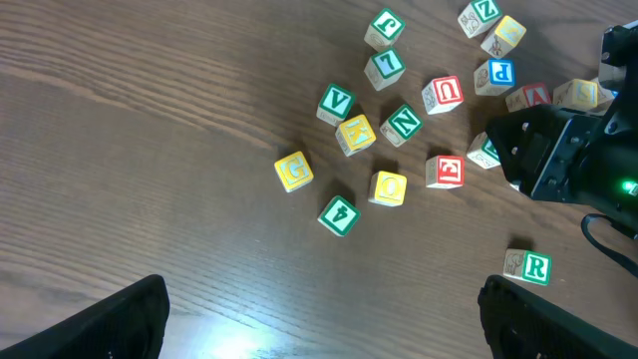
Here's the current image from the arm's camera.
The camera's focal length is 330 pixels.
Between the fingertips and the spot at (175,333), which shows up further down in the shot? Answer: the spot at (175,333)
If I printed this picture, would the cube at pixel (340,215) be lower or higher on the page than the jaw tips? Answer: higher
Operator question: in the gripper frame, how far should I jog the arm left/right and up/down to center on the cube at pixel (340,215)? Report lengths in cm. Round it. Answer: right by 2cm, then down by 10cm
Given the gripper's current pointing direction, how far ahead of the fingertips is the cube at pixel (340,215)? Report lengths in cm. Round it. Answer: 20cm
